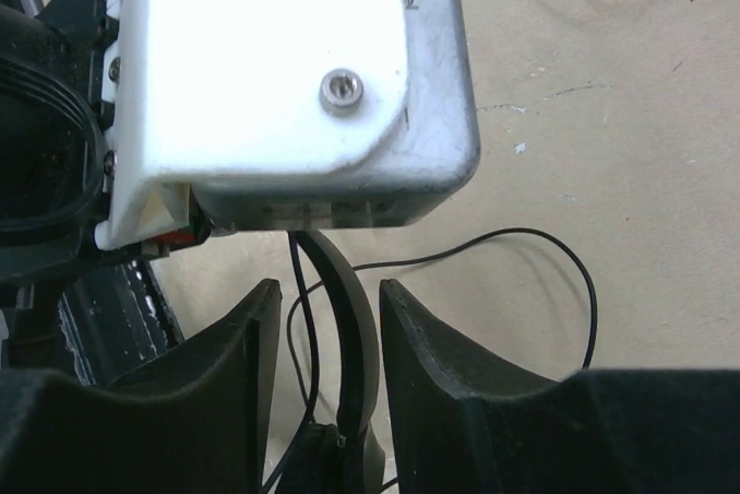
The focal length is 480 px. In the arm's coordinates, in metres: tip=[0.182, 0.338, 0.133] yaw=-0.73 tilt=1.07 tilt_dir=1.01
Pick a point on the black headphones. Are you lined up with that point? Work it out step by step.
Black headphones: at (336, 463)
Where the gripper would land, going straight down: (341, 289)
Offset right in the picture ≈ -0.005 m
Offset up in the picture ≈ -0.061 m
Picture right, in the arm's axes = (cos(yaw), sin(yaw)) = (cos(-0.73), sin(-0.73)) = (0.745, -0.667)
Picture up, in the arm's axes = (-sin(yaw), cos(yaw)) = (0.667, 0.745)
Move = offset right · picture right + offset up · picture up = -0.005 · (0.745, -0.667) + (-0.061) · (0.667, 0.745) = (-0.044, -0.042) m
New position = tip + move = (0.182, 0.338) + (-0.044, -0.042) = (0.138, 0.296) m
Distance to move = √((-0.044)² + (-0.042)²) = 0.061 m
Lined up (within 0.02 m)? 0.061 ≥ 0.02, so no
